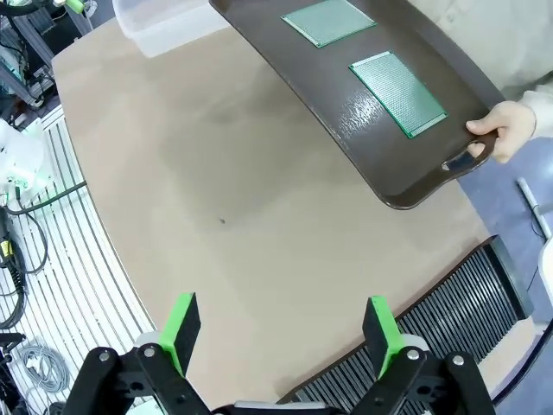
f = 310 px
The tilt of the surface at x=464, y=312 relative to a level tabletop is 1 degree.
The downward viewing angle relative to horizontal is 76 degrees.
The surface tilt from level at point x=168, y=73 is 0 degrees.
